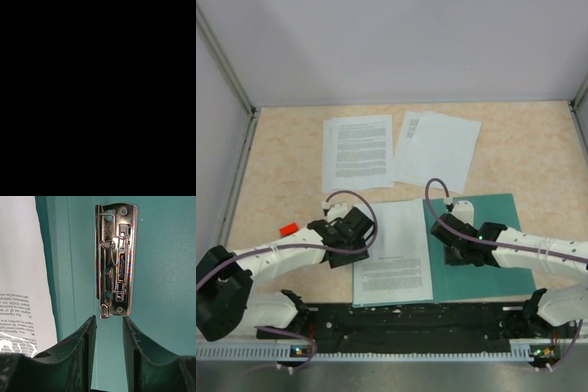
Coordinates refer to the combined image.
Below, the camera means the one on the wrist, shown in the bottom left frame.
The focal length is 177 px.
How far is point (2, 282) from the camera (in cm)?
17.2
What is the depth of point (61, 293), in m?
0.17
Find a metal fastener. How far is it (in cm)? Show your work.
Position in the image: (116, 261)
Edge pixels: (95, 260), (134, 260)
Size in pixels = 134 - 95 = 39 px
True size ≈ 3.4 cm
Distance = focal length * true size / size in pixels = 177 * 3.4 / 39 = 15.4 cm
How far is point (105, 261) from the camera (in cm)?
15.4
